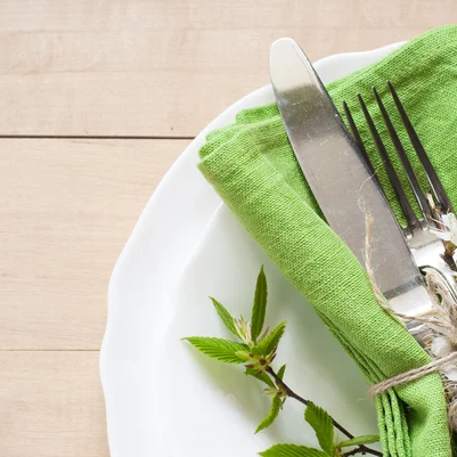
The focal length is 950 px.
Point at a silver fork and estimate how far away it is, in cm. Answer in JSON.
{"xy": [425, 202], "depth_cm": 36.1}
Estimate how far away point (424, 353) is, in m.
0.334
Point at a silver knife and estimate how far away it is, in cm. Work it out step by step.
Pixel: (343, 177)
Opposite edges: (272, 45), (414, 313)
Size in pixels = √((414 − 272)² + (313 − 45)²) = 303 px
Physical size ≈ 11.4 cm
Distance from the camera = focal length × physical size ÷ size in pixels = 950 × 11.4 ÷ 303 = 35.7 cm
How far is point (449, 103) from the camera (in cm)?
36.3
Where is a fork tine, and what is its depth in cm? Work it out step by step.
Pixel: (390, 170)
Opposite edges: (358, 94), (415, 227)
Size in pixels = √((415 − 358)² + (227 − 94)²) = 145 px
Physical size ≈ 5.5 cm
Distance from the camera = focal length × physical size ÷ size in pixels = 950 × 5.5 ÷ 145 = 36.0 cm
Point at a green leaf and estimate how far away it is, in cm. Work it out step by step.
Pixel: (259, 304)
Opposite edges: (254, 340), (262, 267)
Size in pixels = √((262 − 254)² + (340 − 267)²) = 73 px
Physical size ≈ 2.8 cm
Distance from the camera = focal length × physical size ÷ size in pixels = 950 × 2.8 ÷ 73 = 36.4 cm
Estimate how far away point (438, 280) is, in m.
0.336
